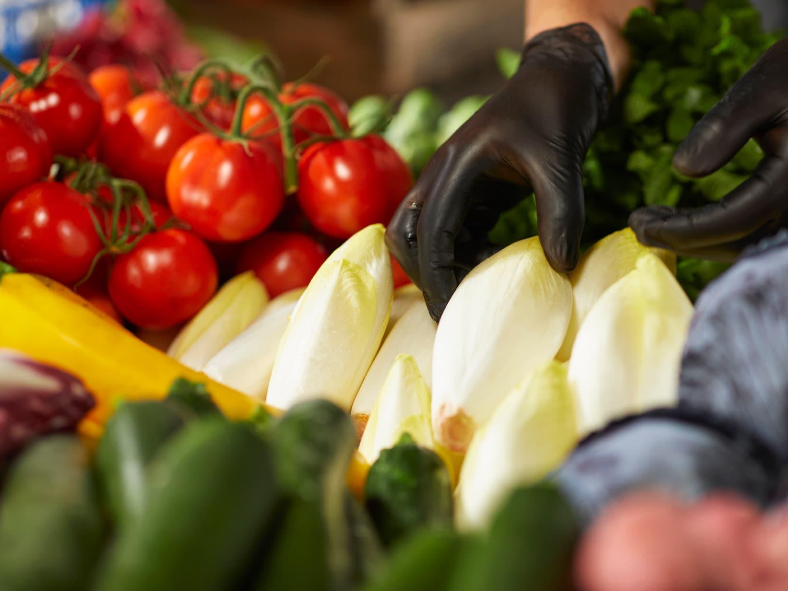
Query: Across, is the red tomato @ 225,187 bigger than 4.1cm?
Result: yes
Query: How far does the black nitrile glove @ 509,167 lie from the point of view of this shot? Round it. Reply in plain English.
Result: From the lens, the black nitrile glove @ 509,167 is about 61cm away.
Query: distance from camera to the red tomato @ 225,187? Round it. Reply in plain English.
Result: In camera coordinates, the red tomato @ 225,187 has a depth of 66cm.
